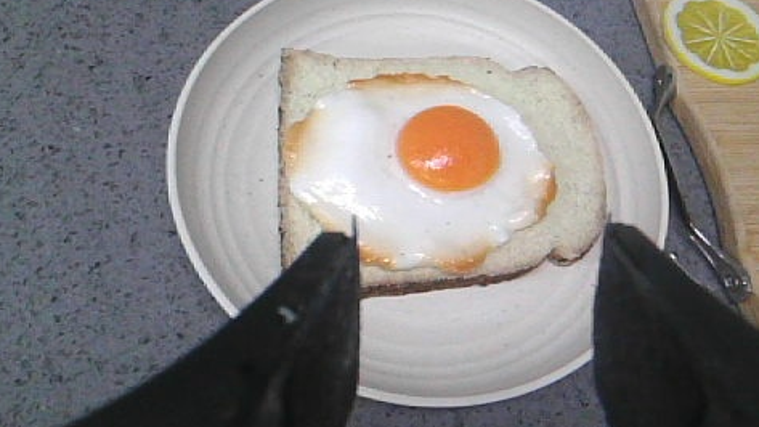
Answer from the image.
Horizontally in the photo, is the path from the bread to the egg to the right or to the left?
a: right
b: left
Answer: b
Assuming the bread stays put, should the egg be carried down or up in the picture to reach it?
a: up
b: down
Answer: b
